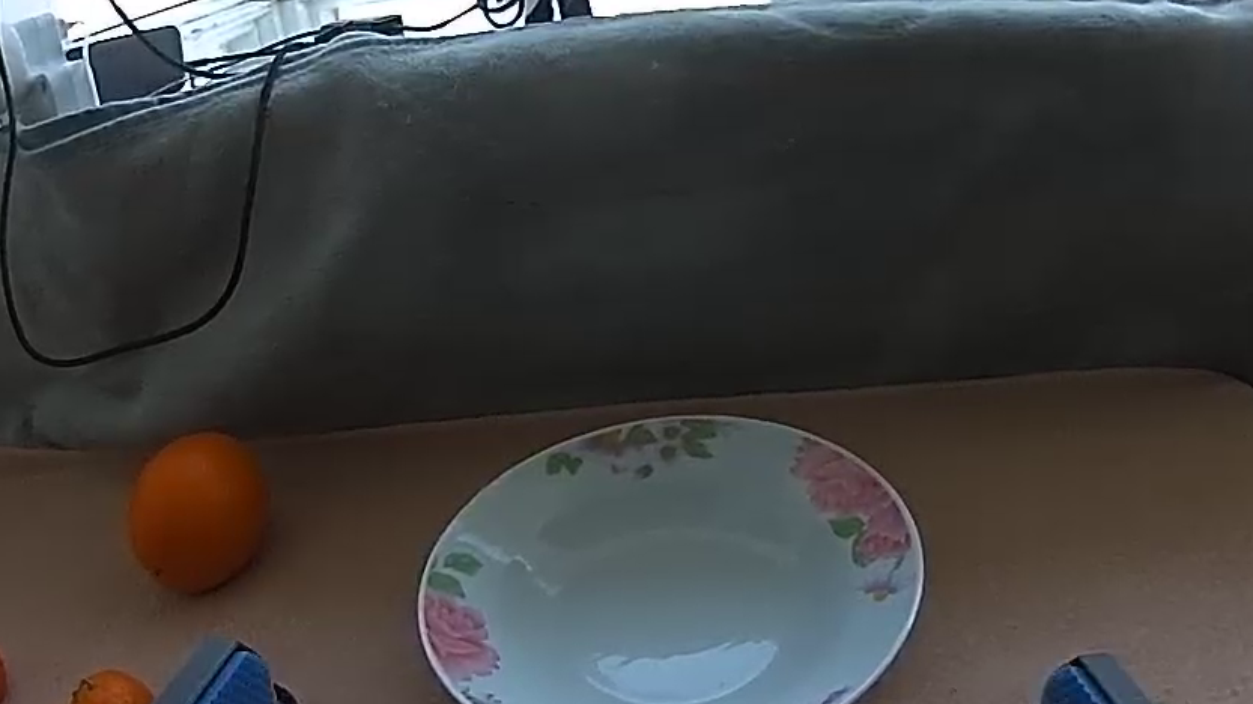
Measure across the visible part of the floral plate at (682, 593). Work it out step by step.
Actual size ~ 17.6 cm
Opposite edges: (420, 594), (919, 594)
Size in pixels = 919 - 420 = 499 px
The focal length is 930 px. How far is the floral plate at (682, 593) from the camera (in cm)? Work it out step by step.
Depth = focal length * actual size / size in pixels = 930 * 17.6 / 499 = 32.8 cm
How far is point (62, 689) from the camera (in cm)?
32.8
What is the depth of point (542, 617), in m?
0.338
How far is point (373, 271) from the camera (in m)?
0.390
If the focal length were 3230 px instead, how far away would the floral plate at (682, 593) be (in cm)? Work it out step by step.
Depth = focal length * actual size / size in pixels = 3230 * 17.6 / 499 = 113.9 cm
